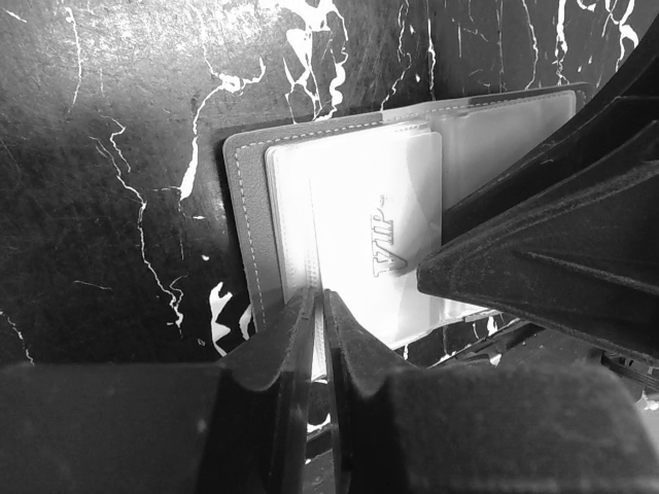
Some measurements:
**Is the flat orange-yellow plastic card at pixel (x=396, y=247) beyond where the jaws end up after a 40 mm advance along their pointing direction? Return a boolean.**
false

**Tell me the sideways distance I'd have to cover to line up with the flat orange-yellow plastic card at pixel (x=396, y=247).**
I'd say 31 mm right.

